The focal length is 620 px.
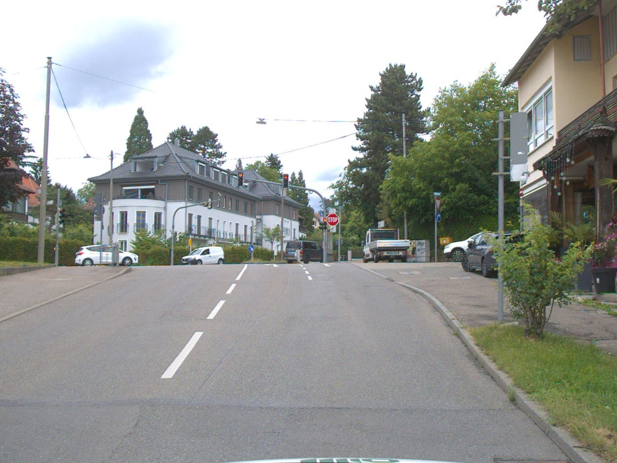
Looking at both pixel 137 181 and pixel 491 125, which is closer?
pixel 491 125

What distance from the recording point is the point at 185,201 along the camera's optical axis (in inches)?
2787

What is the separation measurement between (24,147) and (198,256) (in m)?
30.9

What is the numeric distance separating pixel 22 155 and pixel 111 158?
29.8m

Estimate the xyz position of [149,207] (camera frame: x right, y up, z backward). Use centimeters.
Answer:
(-1773, 259, -6989)

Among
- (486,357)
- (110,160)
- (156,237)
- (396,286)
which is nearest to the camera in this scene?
(486,357)

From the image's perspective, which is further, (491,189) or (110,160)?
(110,160)

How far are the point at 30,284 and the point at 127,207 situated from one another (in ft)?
170

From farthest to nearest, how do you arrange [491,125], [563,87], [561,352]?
[491,125], [563,87], [561,352]

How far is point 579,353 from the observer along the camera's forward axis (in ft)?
21.5

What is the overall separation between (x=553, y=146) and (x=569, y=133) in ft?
5.19

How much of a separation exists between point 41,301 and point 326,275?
10.8m

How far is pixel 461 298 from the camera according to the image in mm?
14296

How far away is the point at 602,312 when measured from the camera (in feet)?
38.5

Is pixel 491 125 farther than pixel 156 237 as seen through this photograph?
No

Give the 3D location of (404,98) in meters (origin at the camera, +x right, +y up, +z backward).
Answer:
(8.35, 10.97, -53.80)

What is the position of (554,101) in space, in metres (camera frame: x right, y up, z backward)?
(7.92, 3.99, -19.94)

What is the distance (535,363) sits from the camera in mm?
6515

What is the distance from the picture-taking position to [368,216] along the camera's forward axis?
56366 mm

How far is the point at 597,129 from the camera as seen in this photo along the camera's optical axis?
15260 mm

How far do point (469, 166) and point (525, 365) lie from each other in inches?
1241

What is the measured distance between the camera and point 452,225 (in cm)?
3947

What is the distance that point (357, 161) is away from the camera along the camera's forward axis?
55196mm
